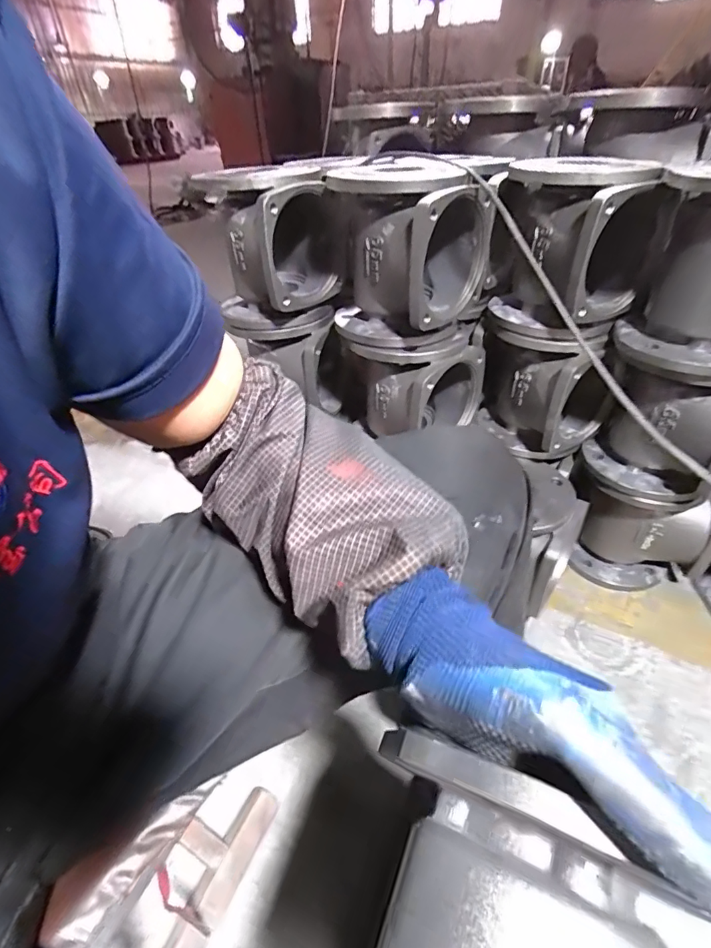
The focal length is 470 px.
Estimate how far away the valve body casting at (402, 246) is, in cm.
62.7
